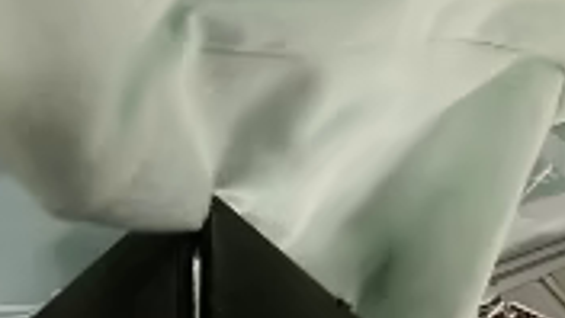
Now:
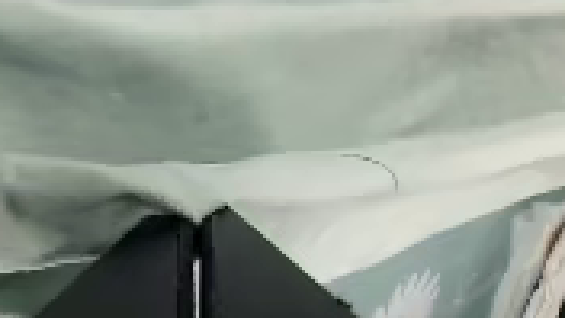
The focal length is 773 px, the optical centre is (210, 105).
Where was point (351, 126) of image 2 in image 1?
out of view
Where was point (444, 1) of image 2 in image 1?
out of view
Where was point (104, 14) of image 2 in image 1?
out of view
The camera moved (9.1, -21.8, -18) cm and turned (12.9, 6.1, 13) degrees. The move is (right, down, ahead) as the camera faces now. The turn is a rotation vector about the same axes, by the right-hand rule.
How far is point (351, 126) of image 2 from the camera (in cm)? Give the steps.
Same point in image 1: out of view, so can't triangulate
Estimated depth: about 36.5 cm
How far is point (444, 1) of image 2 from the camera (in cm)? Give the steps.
Same point in image 1: out of view, so can't triangulate
Estimated depth: about 37.7 cm
